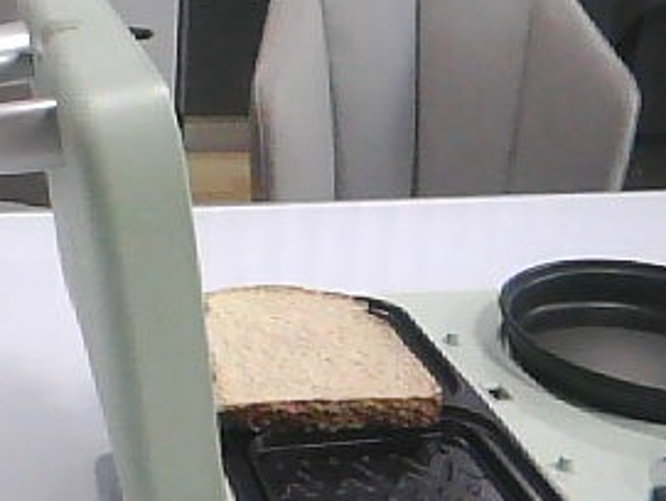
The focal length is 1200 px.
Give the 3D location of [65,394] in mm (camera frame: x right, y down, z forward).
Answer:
(-149, 80, 665)

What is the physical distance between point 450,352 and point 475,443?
90 millimetres

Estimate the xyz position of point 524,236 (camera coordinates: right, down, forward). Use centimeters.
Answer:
(15.2, -1.1, 96.6)

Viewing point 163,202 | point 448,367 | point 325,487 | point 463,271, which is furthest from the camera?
point 463,271

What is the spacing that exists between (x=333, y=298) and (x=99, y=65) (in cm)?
28.5

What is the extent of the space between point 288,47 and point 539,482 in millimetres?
944

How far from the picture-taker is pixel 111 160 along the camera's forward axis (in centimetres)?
34.7

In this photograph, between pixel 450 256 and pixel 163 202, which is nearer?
pixel 163 202

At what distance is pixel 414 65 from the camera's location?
59.18 inches

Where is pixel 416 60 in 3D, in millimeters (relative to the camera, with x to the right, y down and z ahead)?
(103, -236, 1505)

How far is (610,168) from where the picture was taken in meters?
1.457

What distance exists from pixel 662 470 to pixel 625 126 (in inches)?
38.09

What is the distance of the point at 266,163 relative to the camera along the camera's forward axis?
1.364 meters

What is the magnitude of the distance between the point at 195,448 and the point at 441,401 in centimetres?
18.3

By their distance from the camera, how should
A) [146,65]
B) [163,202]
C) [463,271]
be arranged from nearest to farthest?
[163,202] < [146,65] < [463,271]

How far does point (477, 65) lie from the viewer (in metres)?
1.499

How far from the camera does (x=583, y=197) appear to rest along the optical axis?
1.071m

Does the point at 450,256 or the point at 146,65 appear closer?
the point at 146,65

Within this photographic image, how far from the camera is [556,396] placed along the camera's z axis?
1.924 ft

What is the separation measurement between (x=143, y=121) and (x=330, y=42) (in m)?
1.109

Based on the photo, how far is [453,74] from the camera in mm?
1503

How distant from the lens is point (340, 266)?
877 millimetres

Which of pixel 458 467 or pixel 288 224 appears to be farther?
pixel 288 224
